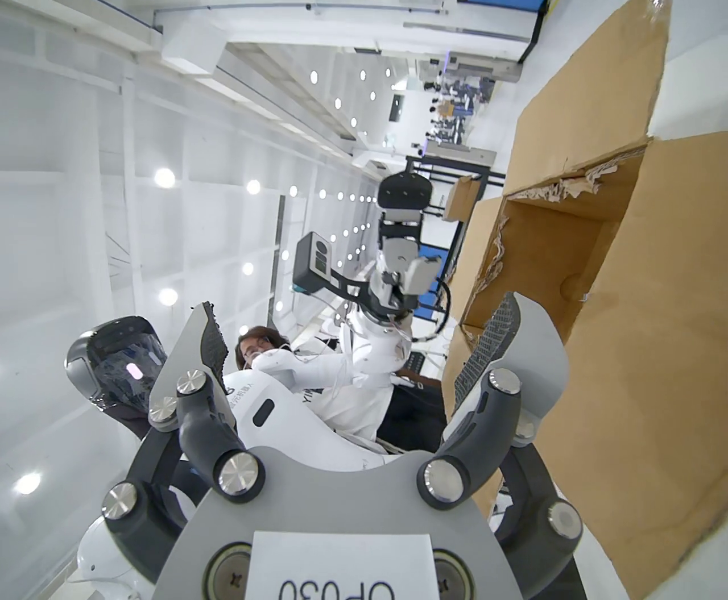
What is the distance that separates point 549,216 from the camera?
1.355 feet

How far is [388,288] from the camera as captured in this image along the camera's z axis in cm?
28.2

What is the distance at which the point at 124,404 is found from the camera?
0.522 m

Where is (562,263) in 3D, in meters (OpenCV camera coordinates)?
(0.357, -0.046, 0.431)

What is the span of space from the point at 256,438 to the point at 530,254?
594mm

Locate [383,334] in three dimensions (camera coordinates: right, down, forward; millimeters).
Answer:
(44, 58, 362)

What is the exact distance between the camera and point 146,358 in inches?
22.61

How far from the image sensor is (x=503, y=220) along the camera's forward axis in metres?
0.427

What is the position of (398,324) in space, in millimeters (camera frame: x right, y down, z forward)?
(62, 43, 349)

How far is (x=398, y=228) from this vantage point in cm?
30.0

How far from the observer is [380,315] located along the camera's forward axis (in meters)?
0.336

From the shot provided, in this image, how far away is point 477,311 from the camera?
483 millimetres

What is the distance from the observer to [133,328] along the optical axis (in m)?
0.577

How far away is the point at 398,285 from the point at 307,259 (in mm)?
100
